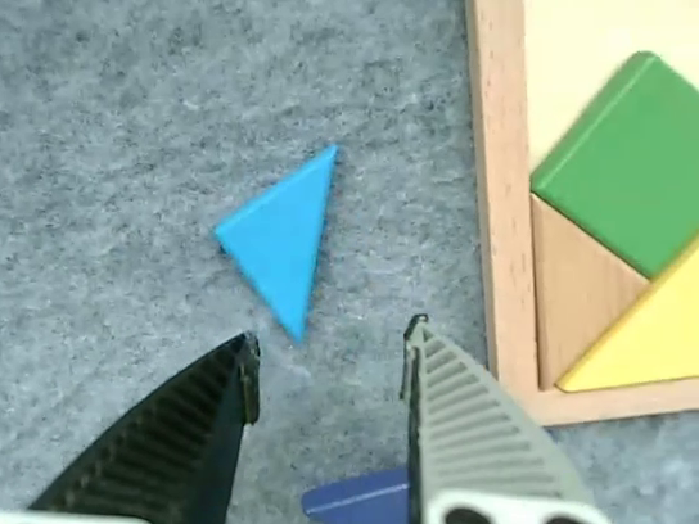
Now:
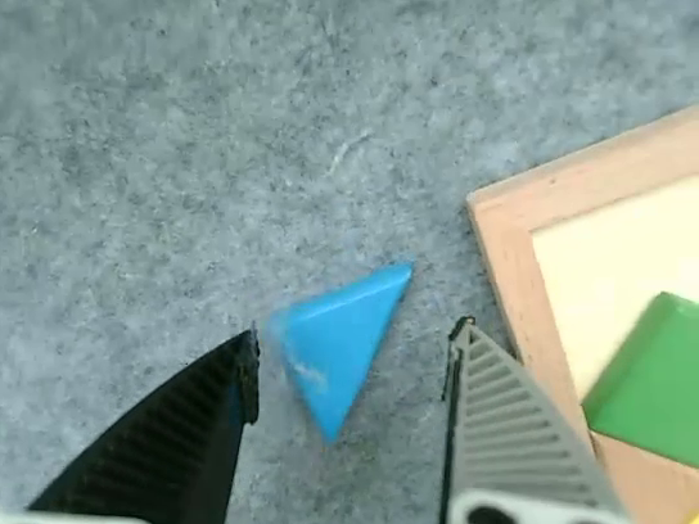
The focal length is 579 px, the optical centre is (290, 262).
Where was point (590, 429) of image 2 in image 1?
[531, 193]
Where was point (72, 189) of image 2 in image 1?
out of view
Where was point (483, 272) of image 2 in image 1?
[465, 0]
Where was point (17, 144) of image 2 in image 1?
out of view
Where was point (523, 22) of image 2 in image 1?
out of view
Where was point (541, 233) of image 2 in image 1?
out of view
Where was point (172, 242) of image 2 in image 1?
out of view
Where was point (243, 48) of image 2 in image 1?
out of view
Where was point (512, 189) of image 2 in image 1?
out of view
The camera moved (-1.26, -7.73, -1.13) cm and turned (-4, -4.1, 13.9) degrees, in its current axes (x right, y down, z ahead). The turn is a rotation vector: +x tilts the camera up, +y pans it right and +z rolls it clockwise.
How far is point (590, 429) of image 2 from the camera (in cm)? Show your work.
In image 1: (531, 193)
Lens distortion: small
Without the rotation = (531, 193) rotated by (4, 4.1, -13.9) degrees = (555, 85)
Parallax in y = 85 - 429 = -344 px
Pixels from centre = 85 - 262 = -177 px
Depth = (focal length · move down - pixels from centre · move ahead) / parallax = (579 · (-7.73) - (-177) · (-1.13)) / (-344) = (-4475.67 - 200.01) / (-344) = -4675.68 / (-344) = 13.6 cm
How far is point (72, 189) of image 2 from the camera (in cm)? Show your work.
In image 1: out of view, so can't triangulate
Depth ≈ 13.0 cm
